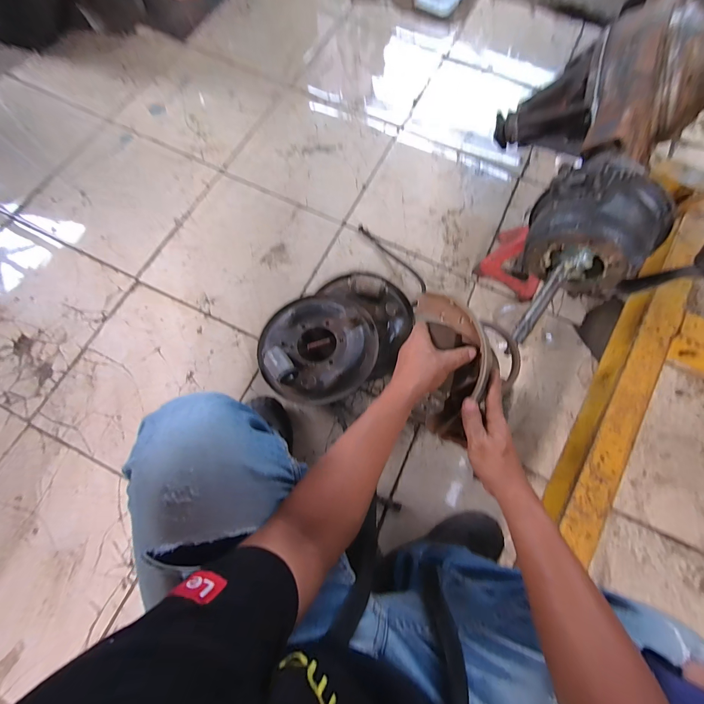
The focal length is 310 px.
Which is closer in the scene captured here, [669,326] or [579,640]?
[579,640]

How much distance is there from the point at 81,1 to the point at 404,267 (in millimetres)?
1361

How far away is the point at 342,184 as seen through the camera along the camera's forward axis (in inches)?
36.36

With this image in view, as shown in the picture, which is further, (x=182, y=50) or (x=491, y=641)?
(x=182, y=50)

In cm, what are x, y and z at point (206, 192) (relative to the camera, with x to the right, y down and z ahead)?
(-42.4, -46.5, 90.3)

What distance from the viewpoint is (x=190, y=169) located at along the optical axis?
916 millimetres

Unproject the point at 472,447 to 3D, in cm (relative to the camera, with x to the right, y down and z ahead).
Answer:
(14.9, 11.7, 38.2)

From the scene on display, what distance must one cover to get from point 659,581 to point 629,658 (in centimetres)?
64.8

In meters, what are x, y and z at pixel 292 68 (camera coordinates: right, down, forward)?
(-0.199, -0.951, 1.038)

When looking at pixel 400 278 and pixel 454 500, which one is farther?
pixel 400 278

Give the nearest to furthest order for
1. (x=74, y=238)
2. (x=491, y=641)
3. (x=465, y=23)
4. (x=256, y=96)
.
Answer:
(x=491, y=641), (x=74, y=238), (x=256, y=96), (x=465, y=23)

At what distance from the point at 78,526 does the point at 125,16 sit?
156.3 centimetres

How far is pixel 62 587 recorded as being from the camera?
592mm

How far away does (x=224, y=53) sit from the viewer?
104.6 centimetres

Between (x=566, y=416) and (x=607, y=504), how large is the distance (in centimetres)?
25.1

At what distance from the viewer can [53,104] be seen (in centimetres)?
111.3

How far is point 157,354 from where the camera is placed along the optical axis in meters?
0.761

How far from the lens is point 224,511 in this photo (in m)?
0.273

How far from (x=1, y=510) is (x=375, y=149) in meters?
1.276

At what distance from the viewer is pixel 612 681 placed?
24.9 centimetres

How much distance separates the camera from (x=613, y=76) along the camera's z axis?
55.7 cm

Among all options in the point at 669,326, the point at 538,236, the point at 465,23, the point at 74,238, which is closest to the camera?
the point at 538,236

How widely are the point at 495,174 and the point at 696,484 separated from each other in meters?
0.964
